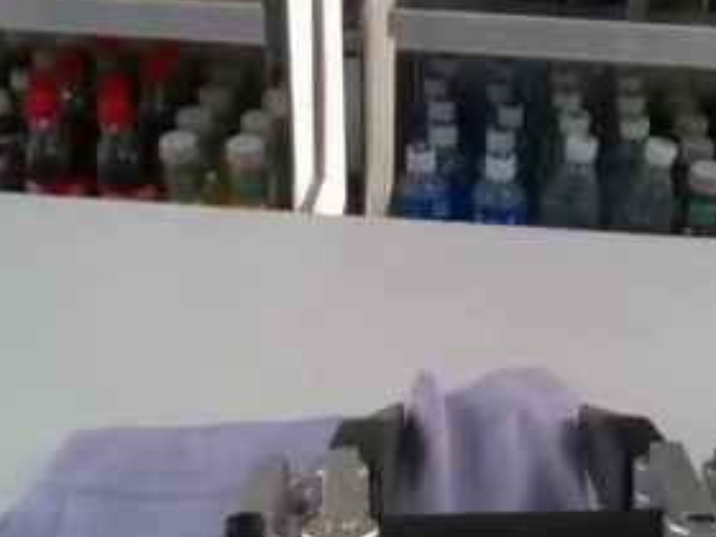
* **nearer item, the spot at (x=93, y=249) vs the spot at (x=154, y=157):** the spot at (x=93, y=249)
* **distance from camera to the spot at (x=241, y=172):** 0.880 m
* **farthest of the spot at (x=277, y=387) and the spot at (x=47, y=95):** the spot at (x=47, y=95)
